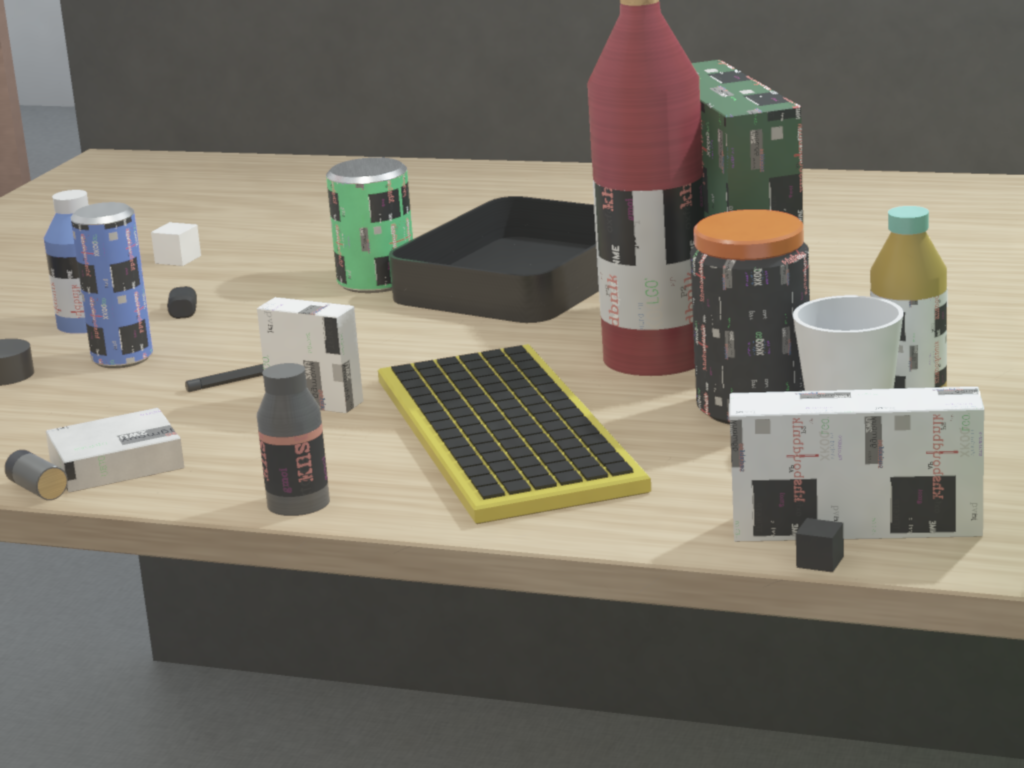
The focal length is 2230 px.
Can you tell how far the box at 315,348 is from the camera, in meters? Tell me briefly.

I'd say 1.8 meters.

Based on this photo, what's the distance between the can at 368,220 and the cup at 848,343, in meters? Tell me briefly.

Approximately 0.6 meters.

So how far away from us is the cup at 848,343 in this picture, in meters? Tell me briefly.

It's about 1.6 meters away.

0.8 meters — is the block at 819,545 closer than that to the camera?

No

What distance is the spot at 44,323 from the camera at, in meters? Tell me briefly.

Roughly 2.0 meters.

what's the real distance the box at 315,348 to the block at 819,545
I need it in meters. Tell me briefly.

roughly 0.5 meters

